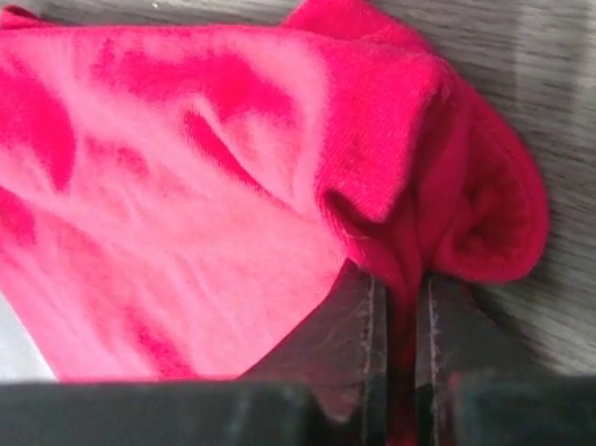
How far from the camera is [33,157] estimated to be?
201mm

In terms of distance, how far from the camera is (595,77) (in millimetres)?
105

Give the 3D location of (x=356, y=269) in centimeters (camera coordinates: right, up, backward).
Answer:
(1.1, -0.8, -12.1)

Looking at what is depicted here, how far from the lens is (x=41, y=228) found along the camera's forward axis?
0.781 feet

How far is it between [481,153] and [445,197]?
11 mm

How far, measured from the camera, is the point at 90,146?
0.19 m

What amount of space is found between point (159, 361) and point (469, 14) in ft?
0.54

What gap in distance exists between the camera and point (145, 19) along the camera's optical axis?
0.638ft

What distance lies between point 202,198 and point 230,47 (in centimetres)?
4.1

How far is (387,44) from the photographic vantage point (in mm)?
124

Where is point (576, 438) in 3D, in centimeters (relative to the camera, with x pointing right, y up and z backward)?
(1.3, -1.0, -3.1)

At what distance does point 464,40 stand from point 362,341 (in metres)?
0.06

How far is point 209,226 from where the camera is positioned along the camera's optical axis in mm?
179

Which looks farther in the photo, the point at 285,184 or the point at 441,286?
the point at 285,184

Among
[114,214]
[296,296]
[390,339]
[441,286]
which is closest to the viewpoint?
[390,339]

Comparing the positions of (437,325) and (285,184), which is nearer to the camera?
(437,325)

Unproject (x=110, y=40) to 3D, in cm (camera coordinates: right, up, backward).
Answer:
(-4.6, 4.6, -17.8)

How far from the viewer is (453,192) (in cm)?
11.9

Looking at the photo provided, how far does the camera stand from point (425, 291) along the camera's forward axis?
111 millimetres

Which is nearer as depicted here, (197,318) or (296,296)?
(296,296)

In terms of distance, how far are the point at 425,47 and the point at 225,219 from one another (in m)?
0.07

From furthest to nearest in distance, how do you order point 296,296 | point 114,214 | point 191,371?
point 191,371 > point 114,214 > point 296,296
